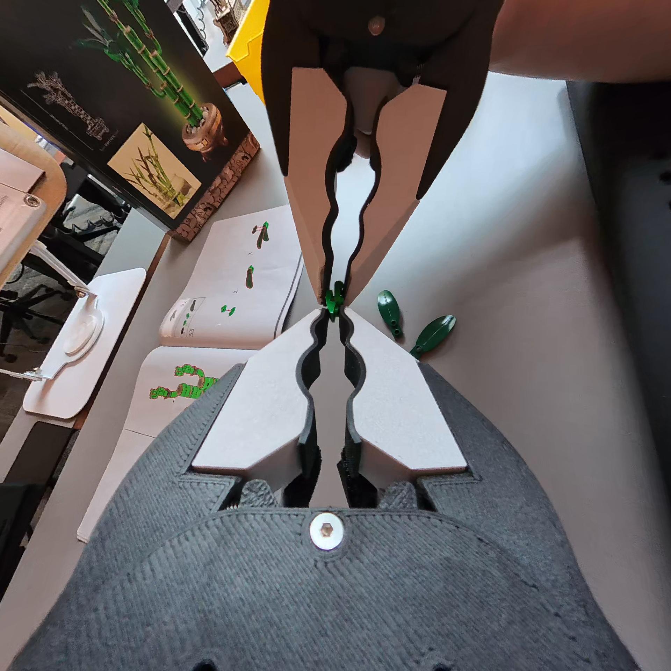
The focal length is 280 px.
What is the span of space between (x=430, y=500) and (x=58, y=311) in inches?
118.50

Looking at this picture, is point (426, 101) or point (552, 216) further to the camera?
point (552, 216)

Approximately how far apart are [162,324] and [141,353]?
49 millimetres

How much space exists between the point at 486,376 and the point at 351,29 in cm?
18.9

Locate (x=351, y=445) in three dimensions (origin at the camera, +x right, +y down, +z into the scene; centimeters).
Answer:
(0.4, 2.9, 7.4)

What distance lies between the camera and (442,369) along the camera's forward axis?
0.20 meters

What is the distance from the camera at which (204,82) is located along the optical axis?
14.02 inches

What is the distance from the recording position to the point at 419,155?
12.2 cm

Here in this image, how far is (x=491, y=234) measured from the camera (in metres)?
0.23

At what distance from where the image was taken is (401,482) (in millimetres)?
64

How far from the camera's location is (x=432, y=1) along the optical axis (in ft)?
0.34

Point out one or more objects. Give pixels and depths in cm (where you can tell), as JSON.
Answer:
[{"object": "small green lego assembly", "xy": [334, 301]}, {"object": "grey table", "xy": [490, 326], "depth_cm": 19.7}, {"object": "open instruction booklet", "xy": [236, 290], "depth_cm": 32.1}, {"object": "yellow bin", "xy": [247, 43]}]

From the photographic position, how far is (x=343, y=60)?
0.387ft

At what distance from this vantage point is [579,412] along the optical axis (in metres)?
0.16

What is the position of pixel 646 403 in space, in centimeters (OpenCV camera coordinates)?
(15.9, 3.5, 14.4)

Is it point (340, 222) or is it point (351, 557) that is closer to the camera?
point (351, 557)

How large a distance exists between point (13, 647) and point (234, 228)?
0.46 m

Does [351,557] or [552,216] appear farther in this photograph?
[552,216]
